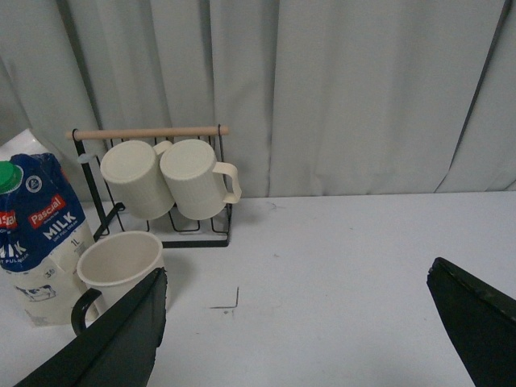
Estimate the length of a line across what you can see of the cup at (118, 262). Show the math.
Real size ≈ 9.4 cm
Endpoints: (87, 286), (155, 236)
Size in pixels = √((155 − 87)² + (286 − 236)²) = 84 px
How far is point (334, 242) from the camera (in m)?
0.521
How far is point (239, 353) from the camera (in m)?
0.358
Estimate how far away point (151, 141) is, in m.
0.503
